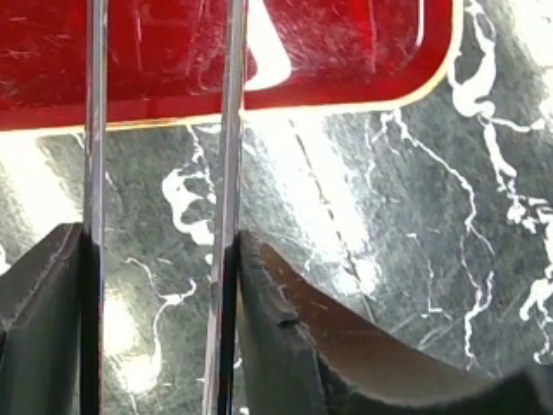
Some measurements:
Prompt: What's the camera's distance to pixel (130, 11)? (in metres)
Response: 0.265 m

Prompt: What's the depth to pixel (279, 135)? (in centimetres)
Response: 29.2 cm

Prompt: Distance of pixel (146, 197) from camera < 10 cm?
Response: nope

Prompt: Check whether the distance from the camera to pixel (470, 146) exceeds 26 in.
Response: nope

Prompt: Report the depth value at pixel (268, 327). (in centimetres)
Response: 10.7 cm

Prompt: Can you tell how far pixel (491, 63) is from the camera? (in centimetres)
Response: 29.8 cm

